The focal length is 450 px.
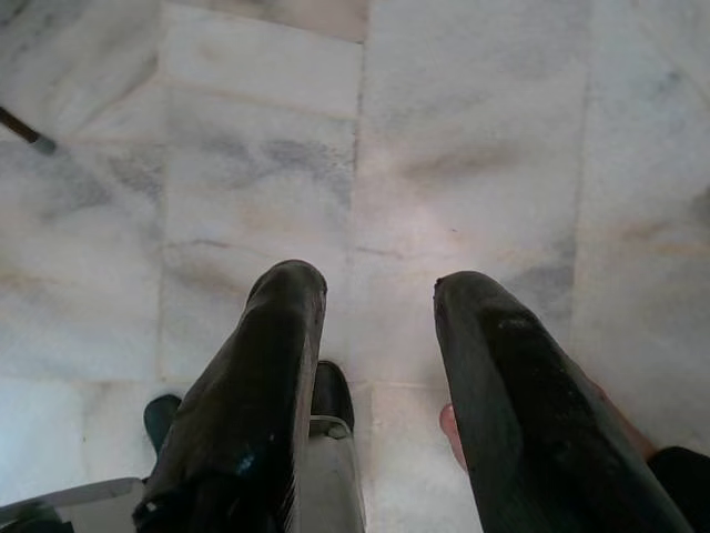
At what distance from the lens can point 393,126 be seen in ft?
2.167

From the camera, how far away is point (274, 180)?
665 mm

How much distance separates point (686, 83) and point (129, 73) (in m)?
0.835

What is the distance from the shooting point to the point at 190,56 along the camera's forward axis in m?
0.680

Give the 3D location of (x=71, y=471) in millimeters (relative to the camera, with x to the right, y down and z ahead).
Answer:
(-410, 309, 654)

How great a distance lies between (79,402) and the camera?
65.8 centimetres

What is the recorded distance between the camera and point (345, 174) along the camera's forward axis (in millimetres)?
660

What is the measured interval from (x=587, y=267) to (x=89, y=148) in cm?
76.8

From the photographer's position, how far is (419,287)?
25.66 inches

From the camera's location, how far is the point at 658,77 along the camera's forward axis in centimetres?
65.9

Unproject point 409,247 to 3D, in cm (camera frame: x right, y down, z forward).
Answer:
(8.4, -2.0, 65.5)

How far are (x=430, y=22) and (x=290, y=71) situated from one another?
223 millimetres

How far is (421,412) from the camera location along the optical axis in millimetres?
641

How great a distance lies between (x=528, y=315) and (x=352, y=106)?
0.637 metres
